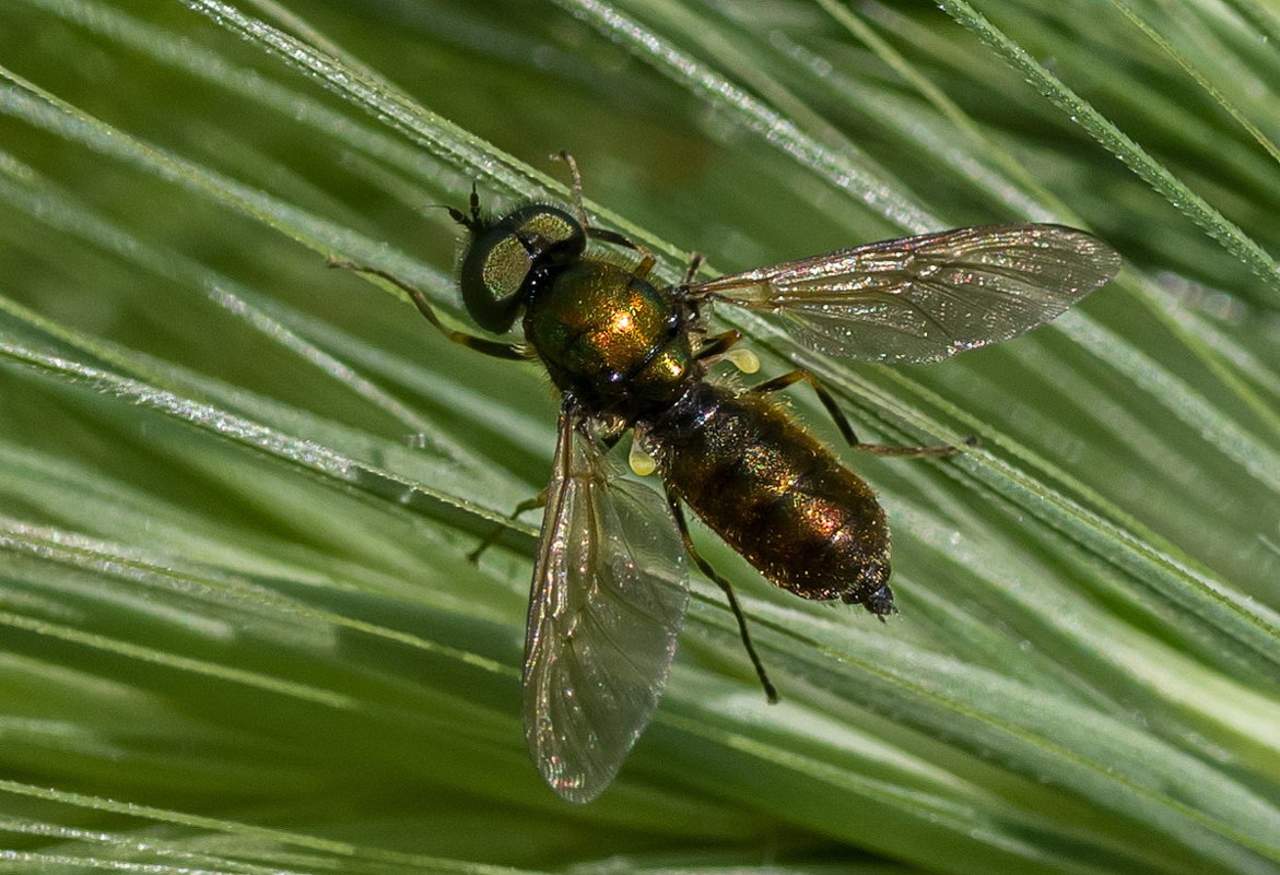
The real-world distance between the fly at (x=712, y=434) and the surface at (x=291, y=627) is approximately 0.3 in.
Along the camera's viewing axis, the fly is 1.4 in out.
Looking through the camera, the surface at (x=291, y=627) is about 1.3 in away.
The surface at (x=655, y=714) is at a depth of 1.3 in.
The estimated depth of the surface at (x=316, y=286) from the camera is 1.7 in.
